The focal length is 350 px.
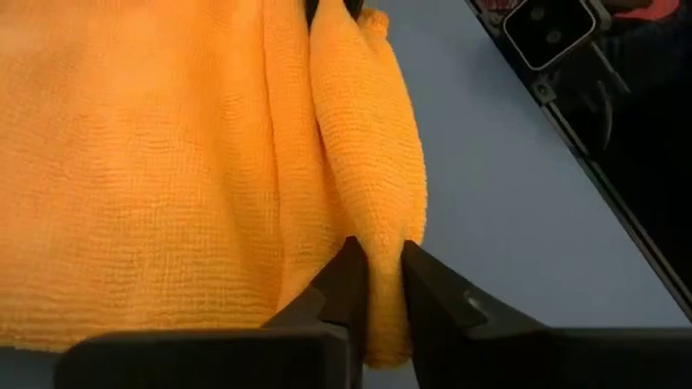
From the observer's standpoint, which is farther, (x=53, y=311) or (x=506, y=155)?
(x=506, y=155)

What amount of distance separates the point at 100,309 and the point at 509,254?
15.4 centimetres

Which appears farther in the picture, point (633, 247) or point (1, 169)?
point (633, 247)

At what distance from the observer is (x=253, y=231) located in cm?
12.2

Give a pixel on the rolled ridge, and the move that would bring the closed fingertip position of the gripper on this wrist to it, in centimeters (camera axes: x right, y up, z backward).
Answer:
(377, 233), offset (-0.2, 0.9, 0.9)

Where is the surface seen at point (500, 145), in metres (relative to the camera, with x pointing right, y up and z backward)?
(0.076, 0.027, -0.176)

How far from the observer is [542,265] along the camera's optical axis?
16.6cm

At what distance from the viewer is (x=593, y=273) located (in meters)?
0.187

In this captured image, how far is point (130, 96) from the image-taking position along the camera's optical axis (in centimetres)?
12.7

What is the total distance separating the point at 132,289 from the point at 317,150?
73mm

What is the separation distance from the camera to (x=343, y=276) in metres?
0.080

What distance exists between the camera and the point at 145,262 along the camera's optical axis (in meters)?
0.106

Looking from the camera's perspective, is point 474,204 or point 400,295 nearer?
point 400,295

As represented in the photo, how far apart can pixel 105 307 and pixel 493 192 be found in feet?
0.506

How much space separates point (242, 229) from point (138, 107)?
59 millimetres

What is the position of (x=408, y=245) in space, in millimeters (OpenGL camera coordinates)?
(17, -13, -100)

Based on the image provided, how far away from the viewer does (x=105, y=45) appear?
131mm

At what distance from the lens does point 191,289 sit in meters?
0.106
